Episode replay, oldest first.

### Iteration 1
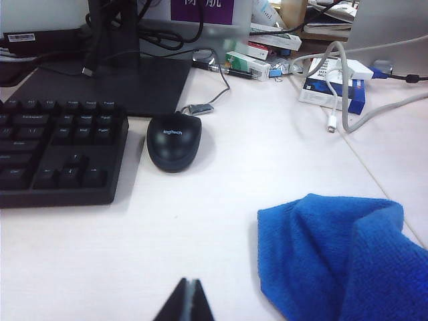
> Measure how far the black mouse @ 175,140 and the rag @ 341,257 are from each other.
193 mm.
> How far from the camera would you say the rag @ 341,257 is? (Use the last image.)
222 mm.

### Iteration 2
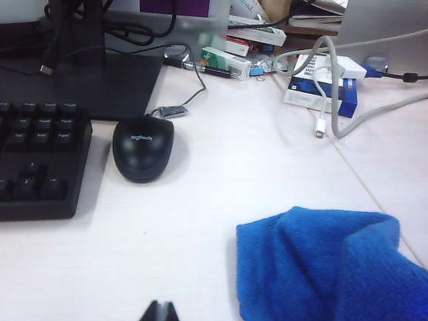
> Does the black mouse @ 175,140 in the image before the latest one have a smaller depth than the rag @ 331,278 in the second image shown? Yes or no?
No.
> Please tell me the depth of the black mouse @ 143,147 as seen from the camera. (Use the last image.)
322 mm.
